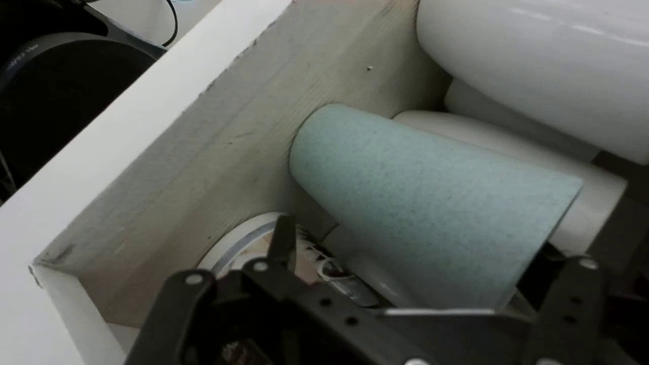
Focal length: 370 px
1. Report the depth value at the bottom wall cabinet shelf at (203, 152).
16.6 centimetres
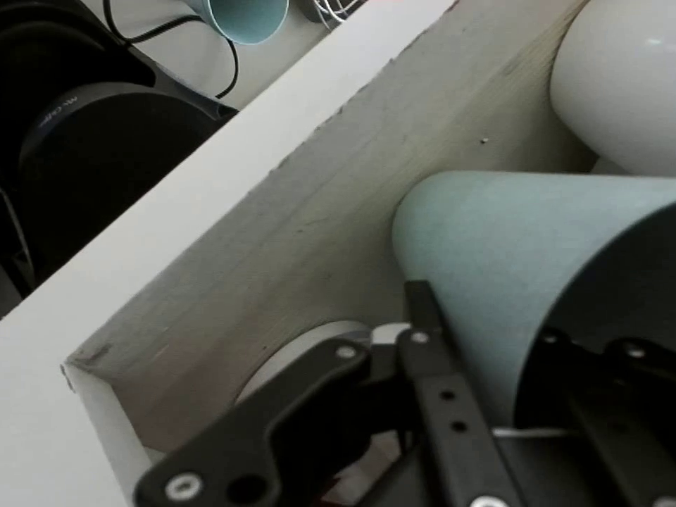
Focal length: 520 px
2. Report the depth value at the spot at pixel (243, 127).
18.9 centimetres
